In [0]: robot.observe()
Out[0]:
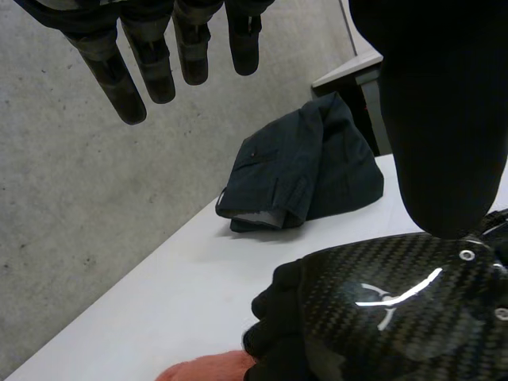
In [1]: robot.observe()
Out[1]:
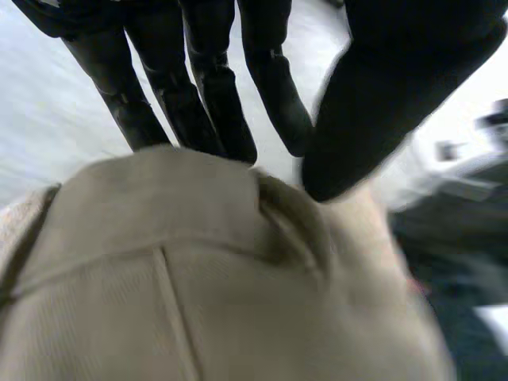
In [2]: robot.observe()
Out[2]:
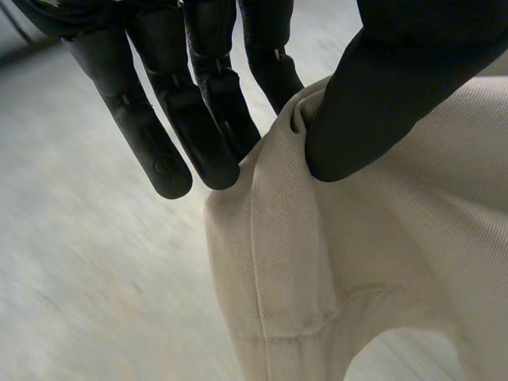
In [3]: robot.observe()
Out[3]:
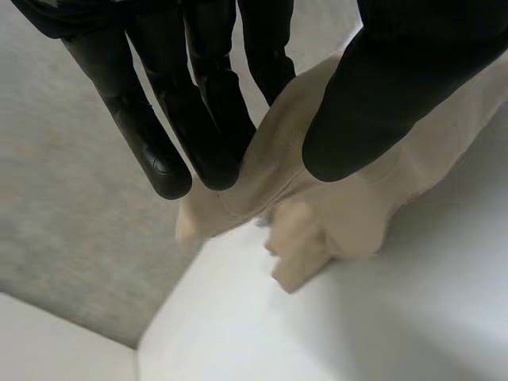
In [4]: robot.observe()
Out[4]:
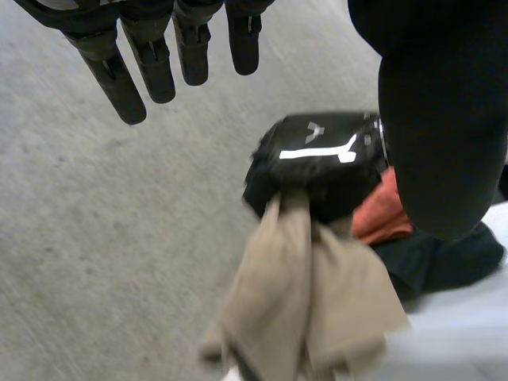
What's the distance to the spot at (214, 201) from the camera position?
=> about 833mm
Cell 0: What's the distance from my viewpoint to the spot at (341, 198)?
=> about 512mm
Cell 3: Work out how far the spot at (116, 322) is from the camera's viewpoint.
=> about 733mm
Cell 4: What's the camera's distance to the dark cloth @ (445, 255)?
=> about 492mm
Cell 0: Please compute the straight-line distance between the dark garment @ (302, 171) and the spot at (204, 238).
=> about 294mm
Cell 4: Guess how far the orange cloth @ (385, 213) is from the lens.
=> about 533mm
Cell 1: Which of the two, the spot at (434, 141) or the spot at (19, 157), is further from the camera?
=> the spot at (434, 141)
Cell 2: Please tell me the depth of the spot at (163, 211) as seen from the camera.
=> about 638mm
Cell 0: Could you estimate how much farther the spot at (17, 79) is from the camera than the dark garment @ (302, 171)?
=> about 79mm
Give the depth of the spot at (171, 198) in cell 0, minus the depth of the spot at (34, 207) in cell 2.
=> 149mm
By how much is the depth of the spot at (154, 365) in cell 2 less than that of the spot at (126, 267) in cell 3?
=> 252mm
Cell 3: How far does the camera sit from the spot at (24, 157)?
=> about 626mm
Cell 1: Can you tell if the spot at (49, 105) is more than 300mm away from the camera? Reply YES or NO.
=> YES
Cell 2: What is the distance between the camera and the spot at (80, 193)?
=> about 687mm
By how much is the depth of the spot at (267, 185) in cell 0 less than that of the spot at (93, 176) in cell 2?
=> 180mm
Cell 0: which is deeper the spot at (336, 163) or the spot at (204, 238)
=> the spot at (204, 238)
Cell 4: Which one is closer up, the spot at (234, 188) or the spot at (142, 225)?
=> the spot at (142, 225)
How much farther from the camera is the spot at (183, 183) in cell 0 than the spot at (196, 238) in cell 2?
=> 272mm
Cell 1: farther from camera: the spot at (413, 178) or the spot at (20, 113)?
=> the spot at (413, 178)
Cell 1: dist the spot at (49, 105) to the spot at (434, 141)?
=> about 2193mm
